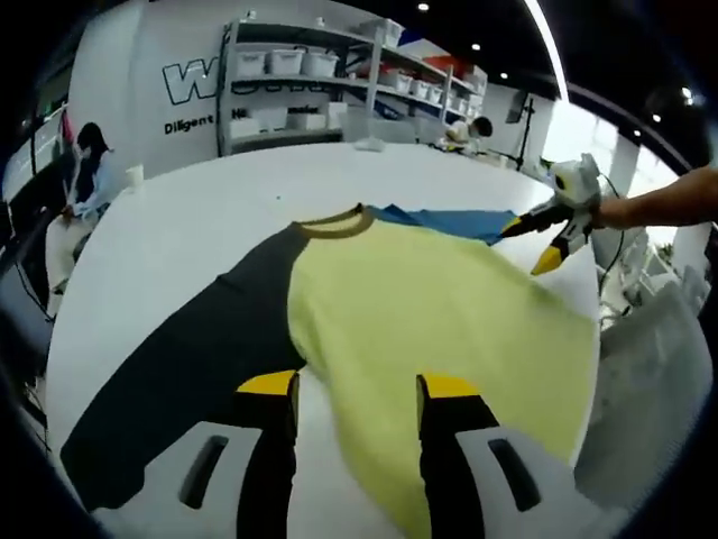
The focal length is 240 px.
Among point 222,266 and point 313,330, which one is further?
point 222,266

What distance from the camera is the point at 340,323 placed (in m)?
0.20

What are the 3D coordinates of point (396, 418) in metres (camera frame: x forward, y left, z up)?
(0.143, -0.023, -0.105)

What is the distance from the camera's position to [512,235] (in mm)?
335

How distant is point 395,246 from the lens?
1.067ft

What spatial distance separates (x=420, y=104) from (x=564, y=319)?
4129 millimetres

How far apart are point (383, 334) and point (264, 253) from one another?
0.572 feet

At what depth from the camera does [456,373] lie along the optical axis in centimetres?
17.8

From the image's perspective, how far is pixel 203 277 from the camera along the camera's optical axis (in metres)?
0.23

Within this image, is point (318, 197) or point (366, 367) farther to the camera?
point (318, 197)

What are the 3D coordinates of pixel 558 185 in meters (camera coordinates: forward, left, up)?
(0.248, -0.286, 0.122)

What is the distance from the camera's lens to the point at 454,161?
1085 millimetres

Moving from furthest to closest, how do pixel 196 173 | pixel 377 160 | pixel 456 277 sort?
pixel 377 160 > pixel 196 173 > pixel 456 277

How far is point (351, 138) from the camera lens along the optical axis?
189.5 cm

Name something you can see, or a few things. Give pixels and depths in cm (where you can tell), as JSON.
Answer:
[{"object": "white table", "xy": [224, 213], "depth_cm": 36.1}, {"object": "seated person", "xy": [84, 180]}, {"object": "garment", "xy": [438, 326], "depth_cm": 22.0}, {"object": "dark grey sleeve", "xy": [191, 371], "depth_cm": 14.4}, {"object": "blue sleeve", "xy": [449, 221], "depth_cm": 42.2}]

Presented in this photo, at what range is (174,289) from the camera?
0.692ft

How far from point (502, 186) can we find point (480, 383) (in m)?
0.91

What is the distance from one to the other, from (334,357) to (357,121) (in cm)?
215.1
